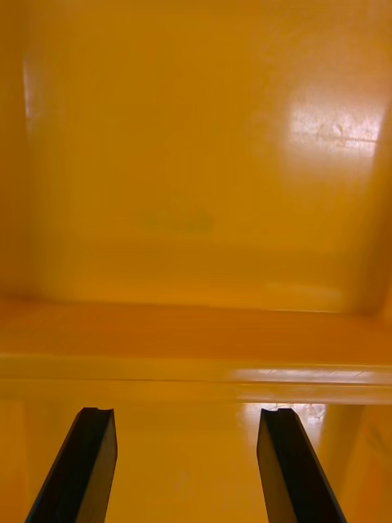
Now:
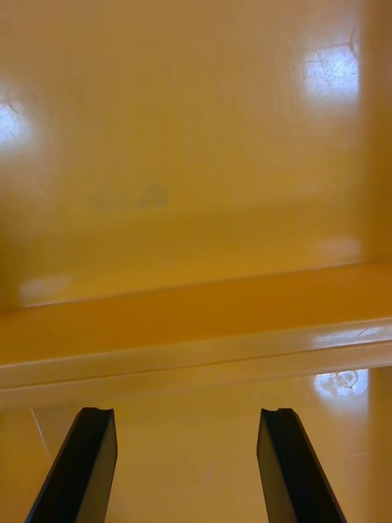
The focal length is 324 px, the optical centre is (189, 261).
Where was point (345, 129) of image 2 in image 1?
[354, 201]
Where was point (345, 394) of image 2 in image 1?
[313, 423]
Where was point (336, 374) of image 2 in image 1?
[310, 405]
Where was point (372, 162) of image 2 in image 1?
[370, 231]
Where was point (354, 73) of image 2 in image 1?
[369, 160]
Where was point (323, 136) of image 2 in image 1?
[337, 203]
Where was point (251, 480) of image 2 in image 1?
[216, 496]
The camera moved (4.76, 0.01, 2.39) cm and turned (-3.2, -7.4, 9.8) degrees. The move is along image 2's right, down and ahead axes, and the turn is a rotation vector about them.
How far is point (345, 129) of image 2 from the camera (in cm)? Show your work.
In image 1: (354, 201)
Lens distortion: small
Corrected for the turn = (354, 201) rotated by (3.2, 7.4, -9.8) degrees = (398, 143)
Disparity in x = 398 − 345 = 53 px
Pixels from centre = 398 − 189 = 209 px
Depth = (focal length × move right − pixels from centre × move ahead) / disparity = (324 × 4.76 − 209 × 2.39) / 53 = (1542.24 − 499.51) / 53 = 1042.73 / 53 = 19.7 cm
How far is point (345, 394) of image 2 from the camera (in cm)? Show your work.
In image 1: (313, 423)
Lens distortion: small
Corrected for the turn = (313, 423) rotated by (3.2, 7.4, -9.8) degrees = (386, 383)
Disparity in x = 386 − 345 = 41 px
Pixels from centre = 386 − 189 = 197 px
Depth = (focal length × move right − pixels from centre × move ahead) / disparity = (324 × 4.76 − 197 × 2.39) / 41 = (1542.24 − 470.83) / 41 = 1071.41 / 41 = 26.1 cm
